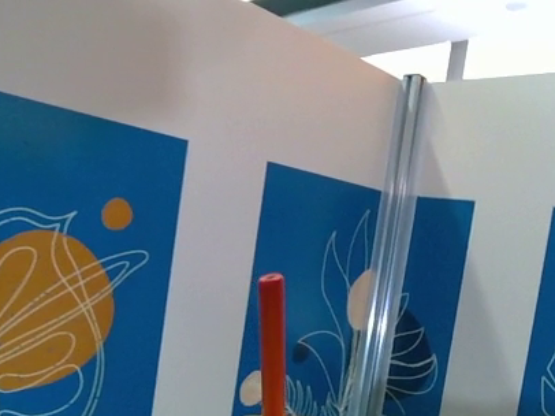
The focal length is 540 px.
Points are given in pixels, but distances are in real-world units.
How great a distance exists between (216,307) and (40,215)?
24.7 centimetres

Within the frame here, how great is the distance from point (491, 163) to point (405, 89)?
185 millimetres

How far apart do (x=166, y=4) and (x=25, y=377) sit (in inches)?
16.45

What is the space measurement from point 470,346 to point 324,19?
2990 millimetres

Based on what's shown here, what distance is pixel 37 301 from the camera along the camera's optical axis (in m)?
0.52

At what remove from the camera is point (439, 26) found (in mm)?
3236

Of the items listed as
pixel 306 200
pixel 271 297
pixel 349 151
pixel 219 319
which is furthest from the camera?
pixel 349 151

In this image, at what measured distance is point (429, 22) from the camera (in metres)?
3.20

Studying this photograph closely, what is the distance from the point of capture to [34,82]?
0.51m

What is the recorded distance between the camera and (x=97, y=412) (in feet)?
1.87

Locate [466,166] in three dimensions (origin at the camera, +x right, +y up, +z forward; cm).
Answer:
(28.8, 6.3, 83.1)

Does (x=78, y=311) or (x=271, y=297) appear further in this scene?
(x=78, y=311)

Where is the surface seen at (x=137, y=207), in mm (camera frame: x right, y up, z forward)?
(-154, 0, 590)

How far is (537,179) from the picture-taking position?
2.473ft

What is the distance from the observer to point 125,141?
1.891 ft

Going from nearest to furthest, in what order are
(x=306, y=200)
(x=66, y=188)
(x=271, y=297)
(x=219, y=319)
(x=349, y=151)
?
(x=271, y=297) < (x=66, y=188) < (x=219, y=319) < (x=306, y=200) < (x=349, y=151)

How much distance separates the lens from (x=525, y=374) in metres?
0.72

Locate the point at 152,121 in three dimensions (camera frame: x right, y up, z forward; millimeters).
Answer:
(-138, 95, 598)

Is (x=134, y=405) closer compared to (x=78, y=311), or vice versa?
(x=78, y=311)

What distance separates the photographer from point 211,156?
0.65 meters

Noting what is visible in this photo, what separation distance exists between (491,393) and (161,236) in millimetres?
513

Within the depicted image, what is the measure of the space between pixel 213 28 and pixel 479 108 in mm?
427

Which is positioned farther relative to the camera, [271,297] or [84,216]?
[84,216]
